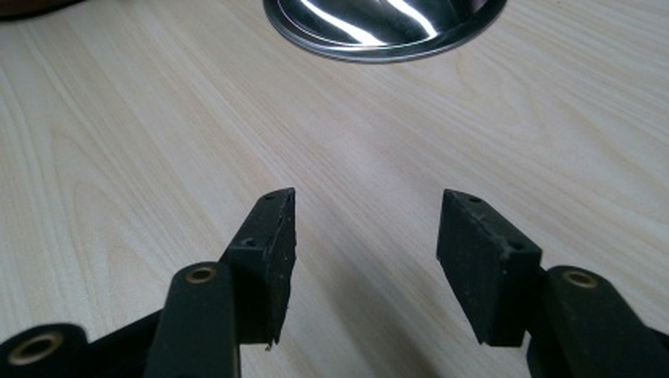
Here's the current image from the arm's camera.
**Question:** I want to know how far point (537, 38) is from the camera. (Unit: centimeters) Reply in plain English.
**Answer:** It's about 17.6cm away.

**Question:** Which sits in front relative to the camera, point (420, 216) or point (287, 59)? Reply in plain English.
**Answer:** Going with point (420, 216).

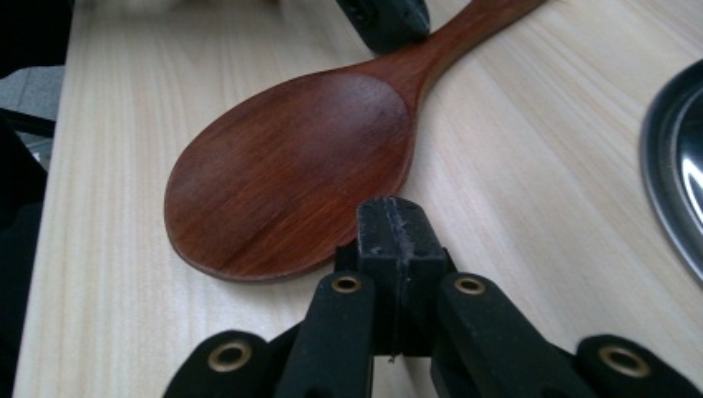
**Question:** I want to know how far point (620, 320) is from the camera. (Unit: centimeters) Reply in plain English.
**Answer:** It's about 9.8cm away.

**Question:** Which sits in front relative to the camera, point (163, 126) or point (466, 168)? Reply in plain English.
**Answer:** Going with point (466, 168).

